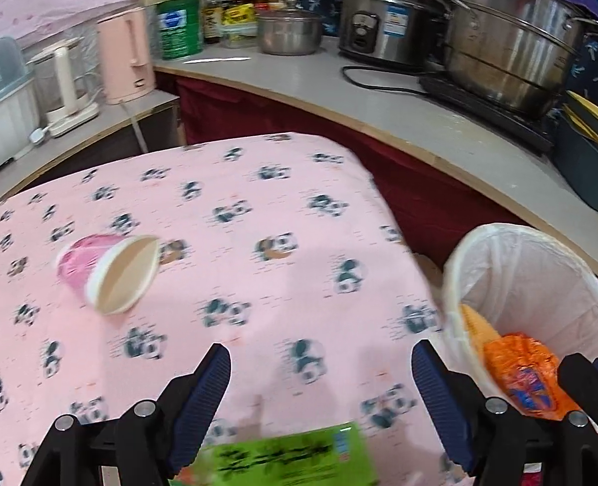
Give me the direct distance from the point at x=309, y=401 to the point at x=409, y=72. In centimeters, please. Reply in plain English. Roughly 75.8 cm in a straight line.
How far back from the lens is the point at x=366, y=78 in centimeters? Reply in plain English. The camera is 56.7 cm from the point at x=366, y=78.
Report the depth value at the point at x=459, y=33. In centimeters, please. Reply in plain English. About 40.9 cm from the camera.
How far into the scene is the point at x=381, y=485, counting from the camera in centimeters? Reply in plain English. It's about 14.0 cm away.
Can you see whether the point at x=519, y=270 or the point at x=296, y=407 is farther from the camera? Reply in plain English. The point at x=519, y=270 is the more distant one.
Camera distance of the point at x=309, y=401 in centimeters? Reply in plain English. About 18.3 cm from the camera.
